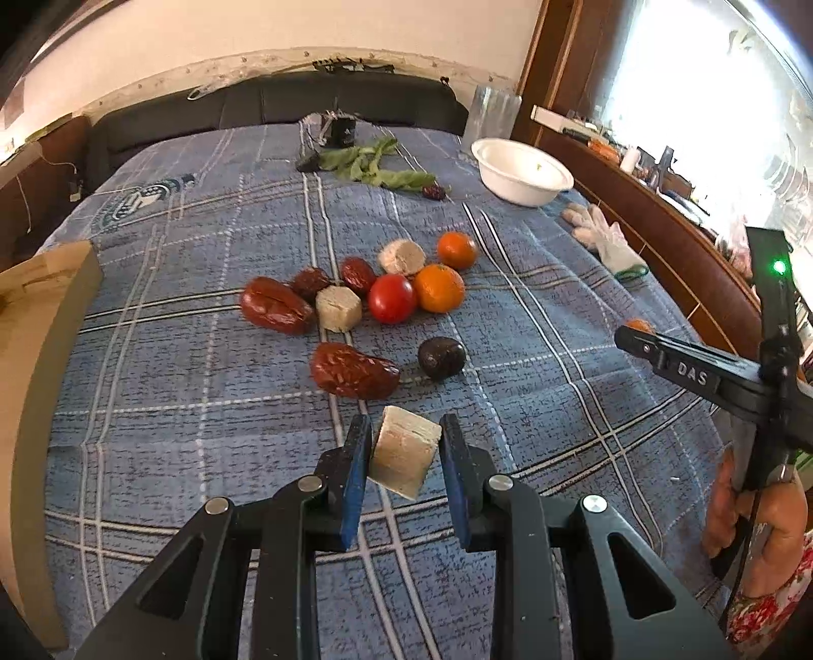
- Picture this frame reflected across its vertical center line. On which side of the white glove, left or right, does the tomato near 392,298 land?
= right
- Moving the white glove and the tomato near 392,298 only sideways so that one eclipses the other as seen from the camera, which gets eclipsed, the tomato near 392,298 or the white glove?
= the white glove
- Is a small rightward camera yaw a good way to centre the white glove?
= yes
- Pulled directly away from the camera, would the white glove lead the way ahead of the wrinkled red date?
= yes
